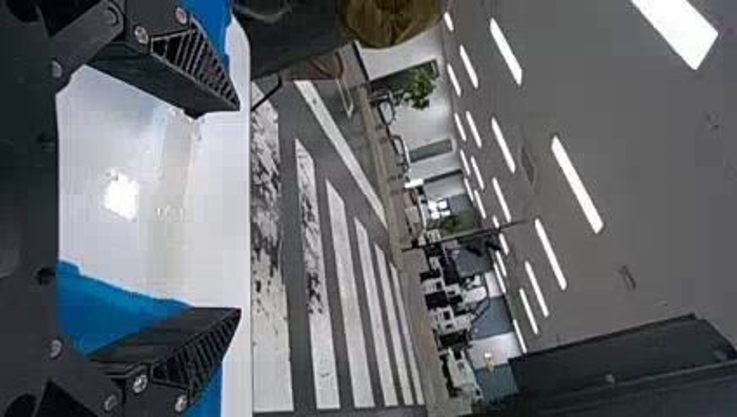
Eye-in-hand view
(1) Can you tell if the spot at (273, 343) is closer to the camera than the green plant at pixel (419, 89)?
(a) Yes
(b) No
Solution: (a)
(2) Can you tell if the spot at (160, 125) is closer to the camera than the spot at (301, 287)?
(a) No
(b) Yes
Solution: (b)
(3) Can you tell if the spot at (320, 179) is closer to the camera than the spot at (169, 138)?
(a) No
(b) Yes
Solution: (a)
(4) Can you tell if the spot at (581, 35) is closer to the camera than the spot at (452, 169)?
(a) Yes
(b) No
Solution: (a)
